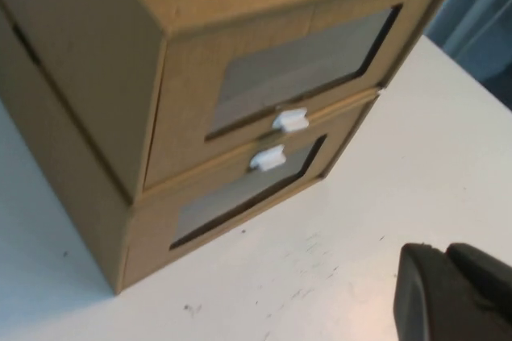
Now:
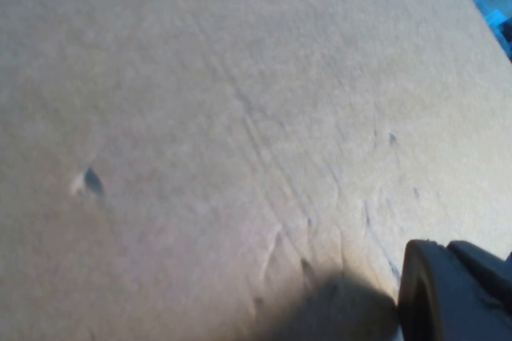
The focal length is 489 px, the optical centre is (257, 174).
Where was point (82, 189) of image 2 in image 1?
out of view
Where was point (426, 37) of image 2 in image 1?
out of view
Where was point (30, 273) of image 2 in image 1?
out of view
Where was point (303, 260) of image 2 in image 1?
out of view
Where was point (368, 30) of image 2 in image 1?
out of view
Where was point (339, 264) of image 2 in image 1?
out of view
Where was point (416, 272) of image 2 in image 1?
on the gripper
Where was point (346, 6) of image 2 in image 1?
out of view
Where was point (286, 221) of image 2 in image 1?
out of view
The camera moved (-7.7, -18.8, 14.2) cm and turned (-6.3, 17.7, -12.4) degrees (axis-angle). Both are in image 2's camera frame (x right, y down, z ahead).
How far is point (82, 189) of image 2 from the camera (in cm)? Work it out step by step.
In image 1: out of view, so can't triangulate
Depth by eye ≈ 7.4 cm
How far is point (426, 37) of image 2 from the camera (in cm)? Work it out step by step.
In image 1: out of view, so can't triangulate
Depth by eye ≈ 18.3 cm
